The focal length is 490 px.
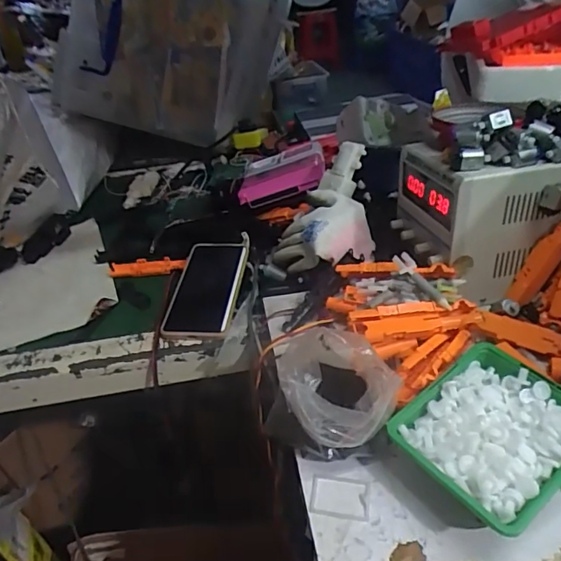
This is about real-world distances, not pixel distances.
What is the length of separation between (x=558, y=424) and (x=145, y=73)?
0.786 metres

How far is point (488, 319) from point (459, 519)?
0.640 ft

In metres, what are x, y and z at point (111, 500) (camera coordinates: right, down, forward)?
(-0.331, 0.433, 0.968)

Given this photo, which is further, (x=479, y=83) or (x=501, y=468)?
(x=479, y=83)

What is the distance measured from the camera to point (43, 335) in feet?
1.973

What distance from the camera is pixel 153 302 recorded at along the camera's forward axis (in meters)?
0.634

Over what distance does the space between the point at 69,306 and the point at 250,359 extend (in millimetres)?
255

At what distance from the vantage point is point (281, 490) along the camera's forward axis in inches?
24.22

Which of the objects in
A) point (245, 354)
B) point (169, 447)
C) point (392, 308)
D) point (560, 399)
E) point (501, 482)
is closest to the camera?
point (501, 482)

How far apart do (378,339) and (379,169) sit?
25.9 centimetres

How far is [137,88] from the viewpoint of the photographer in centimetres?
84.7

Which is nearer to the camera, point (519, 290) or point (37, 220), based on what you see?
point (519, 290)

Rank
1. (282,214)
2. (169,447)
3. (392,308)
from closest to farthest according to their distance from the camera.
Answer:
(392,308)
(282,214)
(169,447)

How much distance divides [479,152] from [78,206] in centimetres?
62.6

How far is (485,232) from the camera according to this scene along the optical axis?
1.559 ft

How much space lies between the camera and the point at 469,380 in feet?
1.301

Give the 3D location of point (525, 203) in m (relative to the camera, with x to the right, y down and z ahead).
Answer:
(0.230, -0.073, 0.462)

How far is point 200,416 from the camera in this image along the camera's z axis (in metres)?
0.873

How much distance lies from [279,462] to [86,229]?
46.5cm

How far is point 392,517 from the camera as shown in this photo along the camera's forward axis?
14.54 inches

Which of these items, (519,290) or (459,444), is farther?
(519,290)

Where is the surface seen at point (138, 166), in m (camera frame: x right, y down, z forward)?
(-0.272, -0.218, 0.944)

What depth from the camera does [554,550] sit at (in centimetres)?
34.3
